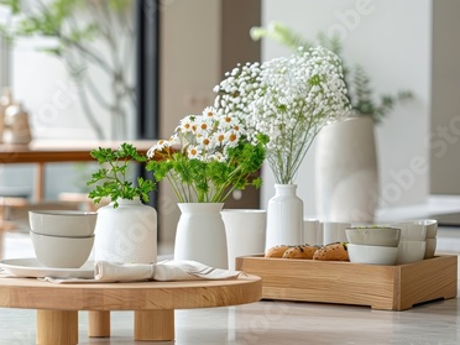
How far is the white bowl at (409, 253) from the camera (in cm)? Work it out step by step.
Edge pixels: (398, 252), (425, 252)
Real span: about 4.5 cm
Span in pixels = 425 - 398 = 27 px
Focal length: about 1570 px
Distance = focal length * real span / span in pixels = 1570 * 4.5 / 27 = 261.7 cm
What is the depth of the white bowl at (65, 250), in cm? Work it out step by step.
Edge pixels: (32, 243), (92, 247)
Real span: about 8.8 cm
Span in pixels = sqrt((92 - 32)^2 + (247 - 243)^2) = 60 px
Distance = focal length * real span / span in pixels = 1570 * 8.8 / 60 = 230.3 cm
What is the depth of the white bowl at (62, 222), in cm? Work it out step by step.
Edge pixels: (29, 223), (95, 223)
Real span: about 9.7 cm
Span in pixels = 95 - 29 = 66 px
Distance = focal length * real span / span in pixels = 1570 * 9.7 / 66 = 230.7 cm
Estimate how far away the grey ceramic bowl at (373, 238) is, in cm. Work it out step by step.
Edge pixels: (345, 234), (400, 237)
Real span: about 8.9 cm
Span in pixels = sqrt((400 - 345)^2 + (237 - 234)^2) = 55 px
Distance = focal length * real span / span in pixels = 1570 * 8.9 / 55 = 254.1 cm
